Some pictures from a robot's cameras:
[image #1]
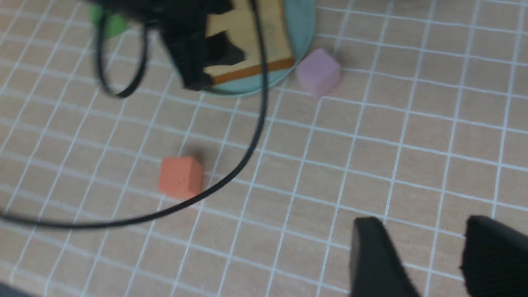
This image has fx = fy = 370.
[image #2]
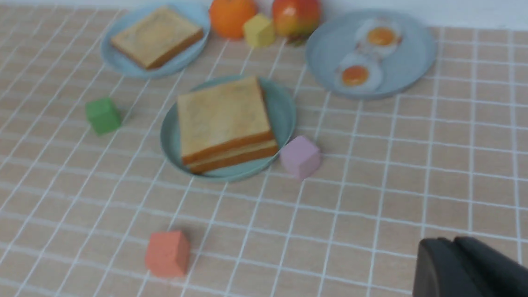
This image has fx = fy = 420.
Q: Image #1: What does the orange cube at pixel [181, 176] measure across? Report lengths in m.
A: 0.05 metres
